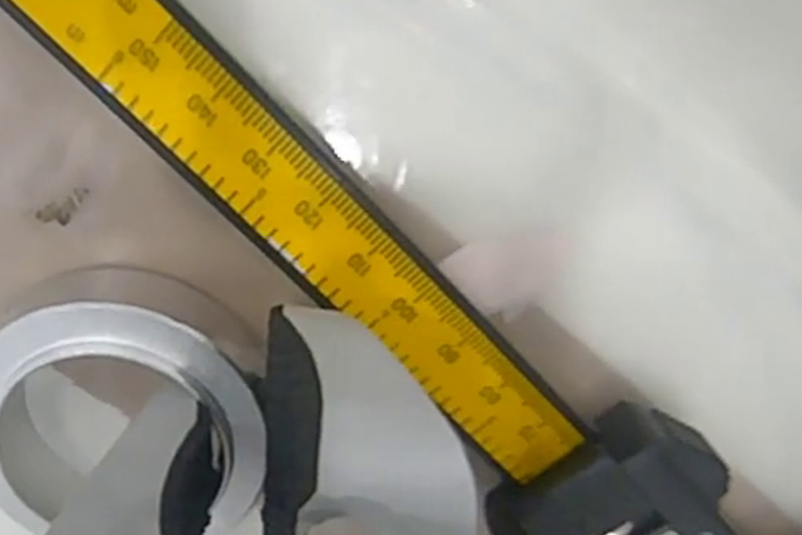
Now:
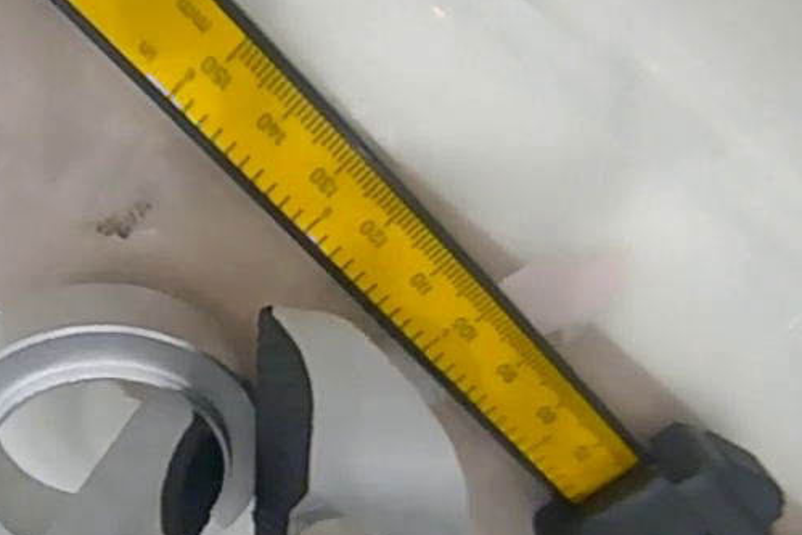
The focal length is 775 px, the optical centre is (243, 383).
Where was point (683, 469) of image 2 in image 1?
[628, 447]
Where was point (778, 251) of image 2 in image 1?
[719, 229]
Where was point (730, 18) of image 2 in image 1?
out of view
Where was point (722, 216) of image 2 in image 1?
[661, 194]
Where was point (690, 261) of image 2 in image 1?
[631, 240]
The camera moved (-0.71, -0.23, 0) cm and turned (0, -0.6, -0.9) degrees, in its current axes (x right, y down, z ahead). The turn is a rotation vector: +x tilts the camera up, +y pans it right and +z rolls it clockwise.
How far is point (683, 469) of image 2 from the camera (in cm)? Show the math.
Same point in image 1: (628, 447)
Lens distortion: small
With the camera's turn undone = (628, 447) rotated by (0, 0.6, 0.9) degrees = (637, 453)
Parallax in x = 637 − 683 = -46 px
Pixels from centre = 637 − 243 = 394 px
Depth = (focal length × move right − pixels from centre × move ahead) ÷ parallax = (775 × (-0.71) − 394 × 0) ÷ (-46) = (-550.25 − 0) ÷ (-46) = -550.25 ÷ (-46) = 12.0 cm
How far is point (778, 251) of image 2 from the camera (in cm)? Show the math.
Same point in image 1: (719, 229)
Lens distortion: too large to triangulate
Depth by eye ≈ 10.8 cm
